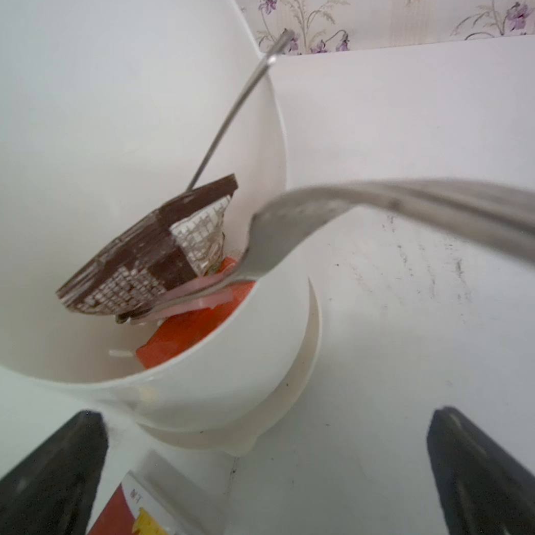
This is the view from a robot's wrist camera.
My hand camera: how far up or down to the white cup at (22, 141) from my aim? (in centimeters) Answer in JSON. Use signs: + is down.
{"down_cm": -5.7}

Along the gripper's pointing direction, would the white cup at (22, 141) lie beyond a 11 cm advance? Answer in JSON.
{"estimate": false}

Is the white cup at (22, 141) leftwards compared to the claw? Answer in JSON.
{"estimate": true}

